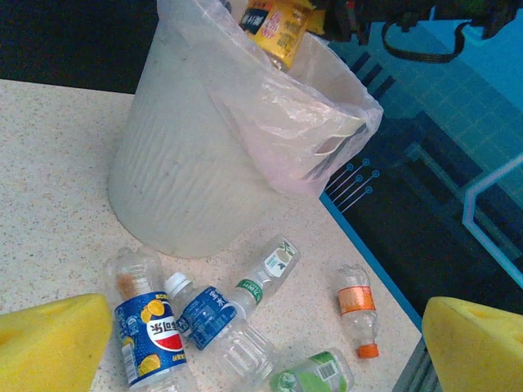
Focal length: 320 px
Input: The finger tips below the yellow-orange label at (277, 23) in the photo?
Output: Yes.
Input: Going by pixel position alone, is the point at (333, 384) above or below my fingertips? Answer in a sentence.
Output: In the picture, the point at (333, 384) is below the fingertips.
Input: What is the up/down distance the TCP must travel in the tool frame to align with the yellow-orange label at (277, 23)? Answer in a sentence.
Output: The TCP, moving up or down in the tool frame to center on the yellow-orange label at (277, 23), needs to go 82 millimeters up.
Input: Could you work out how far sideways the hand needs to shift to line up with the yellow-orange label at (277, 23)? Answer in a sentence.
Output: Measured sideways from the fingers, the position of the yellow-orange label at (277, 23) is 9 millimeters to the right.
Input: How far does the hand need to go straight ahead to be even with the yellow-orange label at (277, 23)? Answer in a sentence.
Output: The yellow-orange label at (277, 23) lies ahead of the gripper tips, along the gripper axis, by 265 millimeters.
